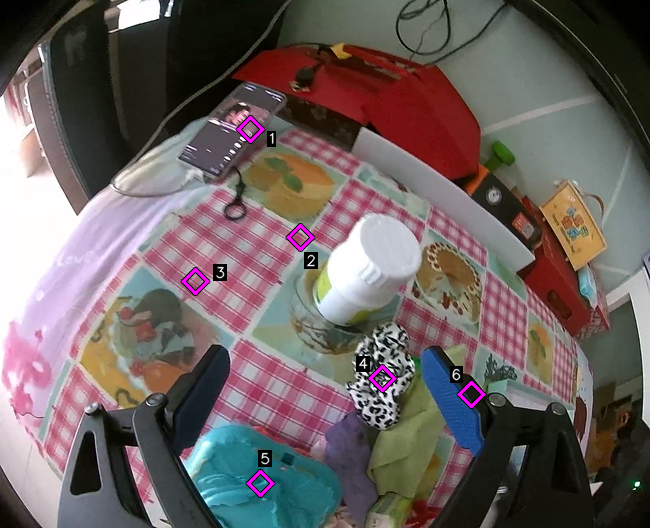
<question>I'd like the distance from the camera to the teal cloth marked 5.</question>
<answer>approx. 9 cm</answer>
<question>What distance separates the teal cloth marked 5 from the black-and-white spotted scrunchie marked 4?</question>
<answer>approx. 12 cm</answer>
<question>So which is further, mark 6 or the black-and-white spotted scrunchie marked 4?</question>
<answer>the black-and-white spotted scrunchie marked 4</answer>
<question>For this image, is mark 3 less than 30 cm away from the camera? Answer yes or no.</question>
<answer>yes</answer>
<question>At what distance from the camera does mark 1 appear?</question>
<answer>approx. 27 cm</answer>
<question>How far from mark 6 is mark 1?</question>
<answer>approx. 34 cm</answer>
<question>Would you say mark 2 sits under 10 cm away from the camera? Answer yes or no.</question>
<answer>no</answer>
